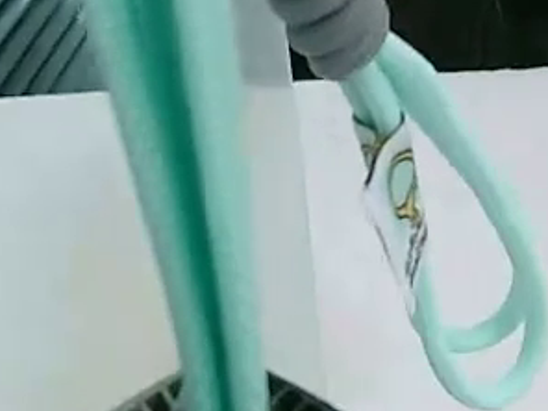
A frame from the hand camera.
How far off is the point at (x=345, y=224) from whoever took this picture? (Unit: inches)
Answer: 12.9
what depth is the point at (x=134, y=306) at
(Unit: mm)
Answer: 325
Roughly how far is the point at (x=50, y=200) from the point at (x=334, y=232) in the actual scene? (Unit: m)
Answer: 0.136
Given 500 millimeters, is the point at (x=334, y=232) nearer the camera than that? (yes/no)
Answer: yes
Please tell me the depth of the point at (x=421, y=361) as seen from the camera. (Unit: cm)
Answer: 28.0
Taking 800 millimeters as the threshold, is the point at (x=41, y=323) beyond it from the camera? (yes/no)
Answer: no
